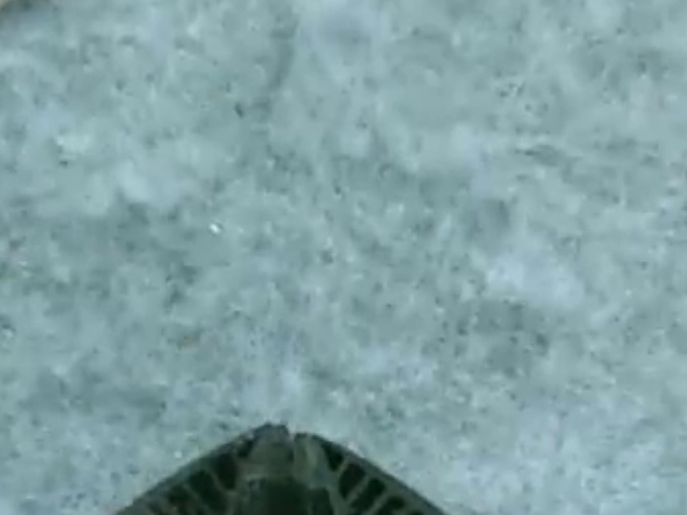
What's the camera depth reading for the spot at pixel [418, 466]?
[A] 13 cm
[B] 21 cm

A

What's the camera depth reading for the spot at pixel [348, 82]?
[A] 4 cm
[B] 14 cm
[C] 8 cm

B

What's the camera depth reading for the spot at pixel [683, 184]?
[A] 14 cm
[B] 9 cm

A

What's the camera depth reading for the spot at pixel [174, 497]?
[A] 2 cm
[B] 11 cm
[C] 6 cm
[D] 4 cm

B

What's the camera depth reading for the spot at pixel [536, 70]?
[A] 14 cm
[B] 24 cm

A

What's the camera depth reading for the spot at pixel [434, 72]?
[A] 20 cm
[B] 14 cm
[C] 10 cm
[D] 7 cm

B

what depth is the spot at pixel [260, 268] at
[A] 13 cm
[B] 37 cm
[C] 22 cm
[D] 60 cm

A

